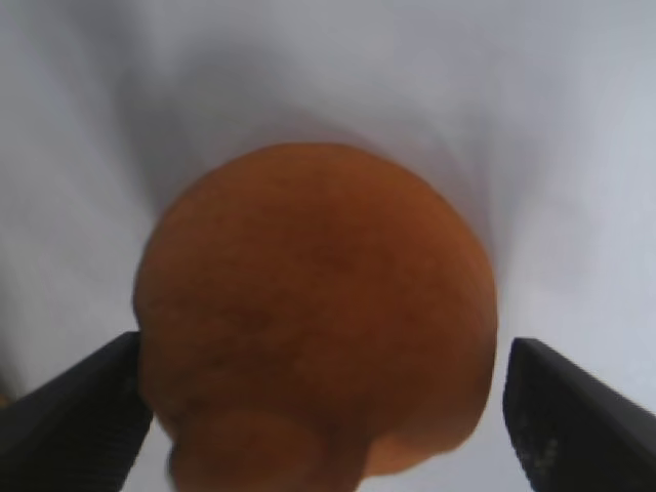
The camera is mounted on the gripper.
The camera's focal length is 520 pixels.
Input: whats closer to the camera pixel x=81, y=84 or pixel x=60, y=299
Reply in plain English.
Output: Comparing how far pixel x=81, y=84 and pixel x=60, y=299 are from the camera, the nearer is pixel x=81, y=84.
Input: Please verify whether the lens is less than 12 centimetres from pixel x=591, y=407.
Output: yes
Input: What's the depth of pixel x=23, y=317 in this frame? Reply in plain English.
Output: Pixel x=23, y=317 sits 17.0 centimetres from the camera.
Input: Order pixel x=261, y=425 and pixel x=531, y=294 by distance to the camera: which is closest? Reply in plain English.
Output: Measured from the camera, the closer of pixel x=261, y=425 and pixel x=531, y=294 is pixel x=261, y=425.
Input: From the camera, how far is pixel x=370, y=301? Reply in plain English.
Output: From the viewpoint of this photo, pixel x=370, y=301 is 9.9 centimetres away.
